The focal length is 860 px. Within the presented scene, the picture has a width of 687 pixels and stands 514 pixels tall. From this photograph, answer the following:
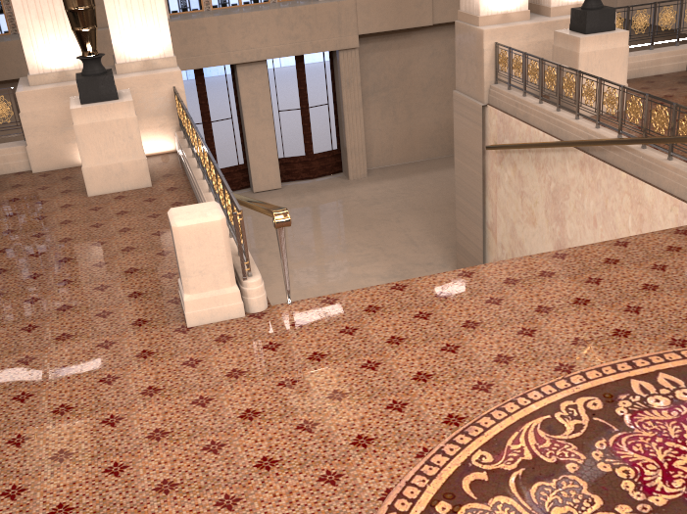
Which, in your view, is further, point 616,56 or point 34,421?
point 616,56

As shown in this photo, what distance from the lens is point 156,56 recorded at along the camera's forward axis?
10888 millimetres

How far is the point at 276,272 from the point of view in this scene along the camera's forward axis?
14790mm

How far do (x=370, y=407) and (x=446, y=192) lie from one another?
13.0 meters

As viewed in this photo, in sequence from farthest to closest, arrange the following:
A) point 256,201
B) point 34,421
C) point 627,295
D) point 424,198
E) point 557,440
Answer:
point 424,198, point 256,201, point 627,295, point 34,421, point 557,440

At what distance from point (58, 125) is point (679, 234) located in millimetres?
7184

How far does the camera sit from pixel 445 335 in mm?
6019

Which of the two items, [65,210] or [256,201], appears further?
[65,210]

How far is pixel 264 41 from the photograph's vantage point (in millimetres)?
17512

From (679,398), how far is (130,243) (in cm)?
517

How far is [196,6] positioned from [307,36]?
2.32 metres

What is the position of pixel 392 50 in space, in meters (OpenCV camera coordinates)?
(1.05, -4.38, 18.94)

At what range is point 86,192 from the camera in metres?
9.78

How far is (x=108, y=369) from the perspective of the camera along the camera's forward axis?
5961mm

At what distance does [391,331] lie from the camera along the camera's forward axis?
6139mm

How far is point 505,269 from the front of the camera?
6949 millimetres

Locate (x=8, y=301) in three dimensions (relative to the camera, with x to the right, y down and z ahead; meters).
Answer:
(-2.79, 0.37, 7.19)

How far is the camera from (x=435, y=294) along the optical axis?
21.8 ft

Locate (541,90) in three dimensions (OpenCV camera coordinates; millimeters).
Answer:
(2384, -1989, 10634)

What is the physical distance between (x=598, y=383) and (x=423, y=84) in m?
14.8

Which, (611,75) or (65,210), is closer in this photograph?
(65,210)

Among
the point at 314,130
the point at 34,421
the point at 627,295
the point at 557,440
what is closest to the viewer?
the point at 557,440

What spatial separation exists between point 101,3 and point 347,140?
552 centimetres
